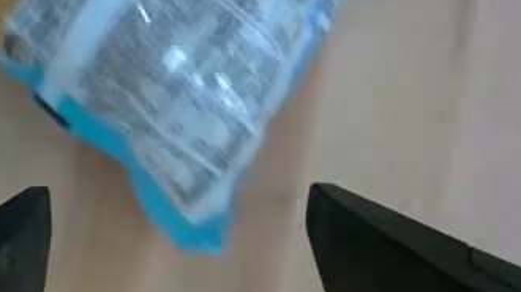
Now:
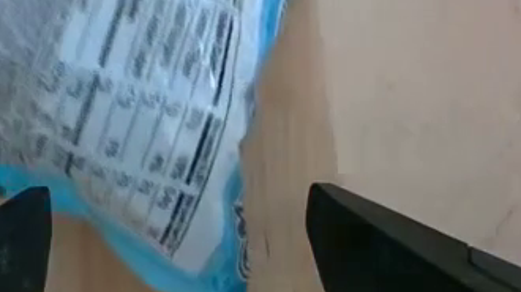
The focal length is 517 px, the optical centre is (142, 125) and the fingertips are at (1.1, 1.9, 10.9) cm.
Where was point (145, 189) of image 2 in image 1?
[187, 162]
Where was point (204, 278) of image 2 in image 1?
[200, 230]
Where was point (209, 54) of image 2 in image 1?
[260, 87]
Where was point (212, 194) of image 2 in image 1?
[227, 178]
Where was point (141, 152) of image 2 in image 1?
[194, 137]
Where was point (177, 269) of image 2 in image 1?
[184, 219]
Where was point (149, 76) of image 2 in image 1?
[219, 91]
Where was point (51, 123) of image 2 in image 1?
[143, 100]
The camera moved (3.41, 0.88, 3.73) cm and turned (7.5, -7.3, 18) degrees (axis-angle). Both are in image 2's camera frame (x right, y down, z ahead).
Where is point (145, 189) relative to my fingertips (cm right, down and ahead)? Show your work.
Same point in image 1: (187, 162)
Lens distortion: small
With the camera's turn undone = (187, 162) rotated by (-7.5, 7.3, -18) degrees = (275, 205)
Parallax in x = 275 - 145 = 130 px
Pixels from centre = 275 - 142 = 133 px
Depth = (focal length * move right - pixels from centre * move ahead) / parallax = (517 * 3.41 - 133 * 3.73) / 130 = (1762.97 - 496.09) / 130 = 1266.88 / 130 = 9.7 cm
Right of the camera = (x - centre x) * depth / focal length = (145 - 142) * 9.7 / 517 = 0.1 cm
Down from the camera = (y - centre y) * depth / focal length = (189 - 125) * 9.7 / 517 = 1.2 cm
Offset = (right, down, depth) - fingertips = (0.1, 1.2, 9.7) - (1.1, 1.9, 10.9) = (-1.0, -0.7, -1.2) cm
If I closed now, would that point be between the fingertips? maybe
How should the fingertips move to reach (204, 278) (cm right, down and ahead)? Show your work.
Same point in image 1: (200, 230)
Lens distortion: small
With the camera's turn undone = (200, 230) rotated by (-7.5, 7.3, -18) degrees = (313, 270)
Parallax in x = 313 - 204 = 109 px
Pixels from centre = 313 - 142 = 171 px
Depth = (focal length * move right - pixels from centre * move ahead) / parallax = (517 * 3.41 - 171 * 3.73) / 109 = (1762.97 - 637.83) / 109 = 1125.14 / 109 = 10.3 cm
Right of the camera = (x - centre x) * depth / focal length = (204 - 142) * 10.3 / 517 = 1.2 cm
Down from the camera = (y - centre y) * depth / focal length = (278 - 125) * 10.3 / 517 = 3.0 cm
Offset = (right, down, depth) - fingertips = (1.2, 3.0, 10.3) - (1.1, 1.9, 10.9) = (0.1, 1.1, -0.6) cm
If I closed now, would that point be between the fingertips? yes
